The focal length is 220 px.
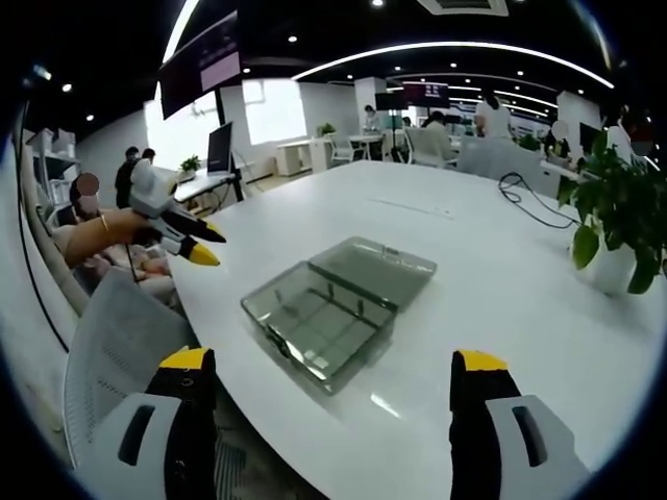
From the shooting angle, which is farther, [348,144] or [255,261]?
[348,144]

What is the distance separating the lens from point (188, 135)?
3.24 meters

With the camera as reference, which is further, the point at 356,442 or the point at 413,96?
the point at 413,96

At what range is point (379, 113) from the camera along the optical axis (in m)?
3.50

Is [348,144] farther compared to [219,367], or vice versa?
[348,144]

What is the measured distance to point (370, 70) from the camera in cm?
407.7

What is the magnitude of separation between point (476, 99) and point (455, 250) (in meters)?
6.59

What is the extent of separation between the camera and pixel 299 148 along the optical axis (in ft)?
14.48

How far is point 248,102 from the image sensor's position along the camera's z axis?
3901 millimetres

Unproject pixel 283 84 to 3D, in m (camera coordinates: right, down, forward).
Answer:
(-1.249, -4.229, 4.176)

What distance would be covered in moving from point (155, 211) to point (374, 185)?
71.1 cm

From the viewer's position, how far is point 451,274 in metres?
0.33

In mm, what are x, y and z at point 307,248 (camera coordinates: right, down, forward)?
(-54, -13, 447)

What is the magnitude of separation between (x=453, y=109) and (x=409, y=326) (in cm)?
663.5

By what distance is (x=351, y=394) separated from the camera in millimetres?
193

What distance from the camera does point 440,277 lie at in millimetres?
324

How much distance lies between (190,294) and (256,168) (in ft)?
16.25

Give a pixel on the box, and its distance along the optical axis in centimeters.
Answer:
(318, 318), 28.7 centimeters
